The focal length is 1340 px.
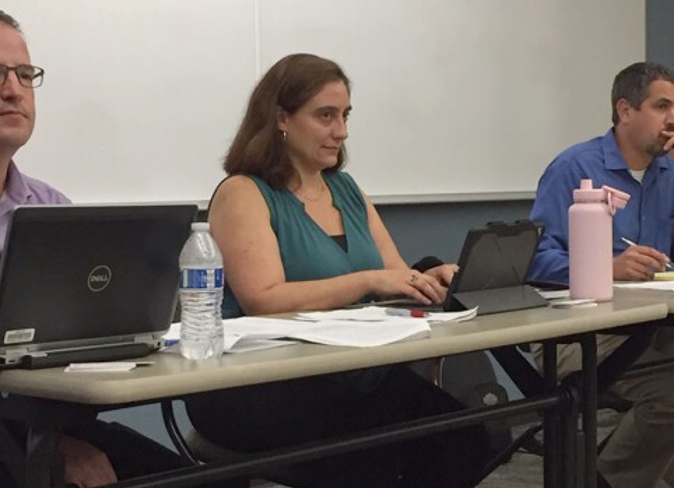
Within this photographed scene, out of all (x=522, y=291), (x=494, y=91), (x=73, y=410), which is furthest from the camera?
(x=494, y=91)

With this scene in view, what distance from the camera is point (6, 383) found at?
5.21 ft

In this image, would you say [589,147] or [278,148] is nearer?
[278,148]

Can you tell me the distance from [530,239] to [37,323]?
40.8 inches

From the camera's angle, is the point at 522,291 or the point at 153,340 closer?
the point at 153,340

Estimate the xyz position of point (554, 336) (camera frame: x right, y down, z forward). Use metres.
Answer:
(0.35, 0.15, 2.15)

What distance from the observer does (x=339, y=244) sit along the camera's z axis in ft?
8.67

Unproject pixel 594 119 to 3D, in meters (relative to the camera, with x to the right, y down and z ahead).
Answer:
(0.99, -0.48, 5.09)

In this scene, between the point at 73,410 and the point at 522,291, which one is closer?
the point at 73,410

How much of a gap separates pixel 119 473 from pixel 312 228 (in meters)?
0.73

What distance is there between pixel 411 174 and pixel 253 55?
75 cm

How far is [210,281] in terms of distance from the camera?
1.76 metres

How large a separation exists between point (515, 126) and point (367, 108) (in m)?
0.79

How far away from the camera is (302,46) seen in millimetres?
3937

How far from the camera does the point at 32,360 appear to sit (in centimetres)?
162

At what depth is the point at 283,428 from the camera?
7.59ft

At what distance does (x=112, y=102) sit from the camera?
3460 millimetres

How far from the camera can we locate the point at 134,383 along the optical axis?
4.95ft

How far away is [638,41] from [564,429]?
3057 millimetres

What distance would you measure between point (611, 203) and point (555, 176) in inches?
24.0

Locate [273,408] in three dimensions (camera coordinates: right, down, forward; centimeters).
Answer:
(-11, 29, 231)

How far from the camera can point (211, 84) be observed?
370cm

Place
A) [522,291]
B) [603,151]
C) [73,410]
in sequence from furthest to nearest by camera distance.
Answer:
[603,151]
[522,291]
[73,410]
